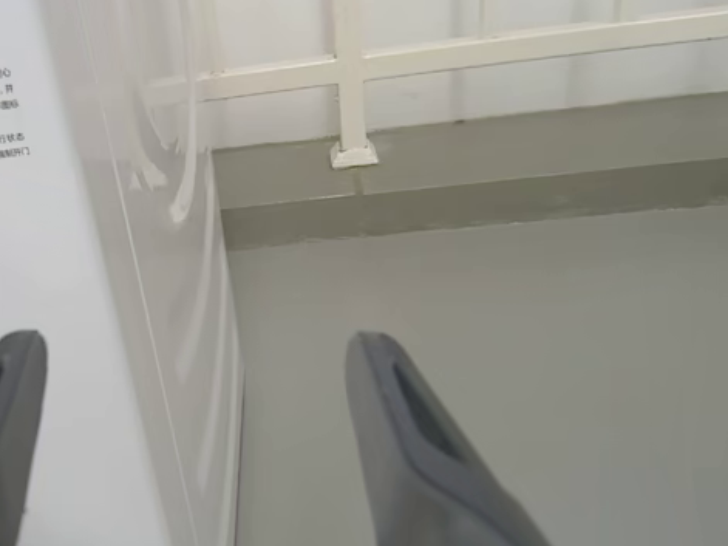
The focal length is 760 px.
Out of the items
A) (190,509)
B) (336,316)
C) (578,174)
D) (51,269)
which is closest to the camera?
(51,269)

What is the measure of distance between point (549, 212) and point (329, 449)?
55.7 cm

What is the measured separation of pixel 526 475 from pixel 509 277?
34.9 cm

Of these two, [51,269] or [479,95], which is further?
[479,95]

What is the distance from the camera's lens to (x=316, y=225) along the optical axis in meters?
1.12

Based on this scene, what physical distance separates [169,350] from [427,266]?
67.5 centimetres

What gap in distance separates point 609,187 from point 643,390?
0.40m

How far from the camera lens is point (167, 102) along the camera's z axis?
49.2cm

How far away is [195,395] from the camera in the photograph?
19.96 inches

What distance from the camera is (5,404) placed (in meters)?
0.08

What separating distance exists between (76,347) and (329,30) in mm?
874

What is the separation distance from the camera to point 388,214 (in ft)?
3.68

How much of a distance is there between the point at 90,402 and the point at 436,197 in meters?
0.82

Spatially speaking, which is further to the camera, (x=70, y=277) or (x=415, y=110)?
(x=415, y=110)

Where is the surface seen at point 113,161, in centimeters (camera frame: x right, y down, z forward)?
(-11.4, -5.1, 33.5)

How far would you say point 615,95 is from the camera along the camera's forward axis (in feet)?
4.32

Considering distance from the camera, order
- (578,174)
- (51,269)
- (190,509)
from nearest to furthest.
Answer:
(51,269)
(190,509)
(578,174)

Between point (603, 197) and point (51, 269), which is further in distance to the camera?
point (603, 197)

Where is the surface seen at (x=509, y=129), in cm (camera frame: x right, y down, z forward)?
(22.2, -22.8, 128.3)

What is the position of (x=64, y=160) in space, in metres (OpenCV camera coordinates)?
(-0.119, -0.045, 0.286)

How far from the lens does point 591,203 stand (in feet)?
3.87

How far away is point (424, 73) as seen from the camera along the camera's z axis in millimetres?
1241

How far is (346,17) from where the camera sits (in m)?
1.07
